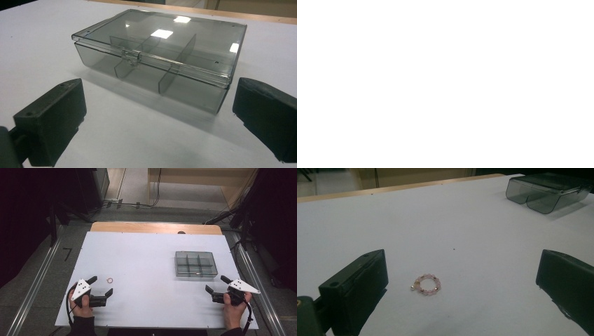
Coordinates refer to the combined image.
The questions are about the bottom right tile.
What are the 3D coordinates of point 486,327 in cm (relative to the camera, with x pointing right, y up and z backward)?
(3.6, -6.7, -13.5)

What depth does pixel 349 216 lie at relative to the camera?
276 mm

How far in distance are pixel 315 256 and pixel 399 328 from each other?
0.150 meters

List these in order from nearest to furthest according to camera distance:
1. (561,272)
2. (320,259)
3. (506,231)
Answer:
(561,272) < (320,259) < (506,231)

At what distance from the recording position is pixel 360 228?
248 millimetres

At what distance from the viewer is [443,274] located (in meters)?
0.180

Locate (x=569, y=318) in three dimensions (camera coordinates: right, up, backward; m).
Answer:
(0.118, -0.064, -0.144)

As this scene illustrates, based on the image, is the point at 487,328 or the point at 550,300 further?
the point at 550,300

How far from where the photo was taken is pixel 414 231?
24.9 cm

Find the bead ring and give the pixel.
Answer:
(426, 284)

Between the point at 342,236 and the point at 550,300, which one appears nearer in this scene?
the point at 550,300

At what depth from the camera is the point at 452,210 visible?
323mm

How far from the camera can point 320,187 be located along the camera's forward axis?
5.433ft

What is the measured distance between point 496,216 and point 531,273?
16.2cm

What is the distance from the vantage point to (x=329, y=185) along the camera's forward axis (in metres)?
1.729

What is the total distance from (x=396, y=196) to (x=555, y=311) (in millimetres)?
365

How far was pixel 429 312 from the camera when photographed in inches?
5.59

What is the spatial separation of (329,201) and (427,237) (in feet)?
0.826
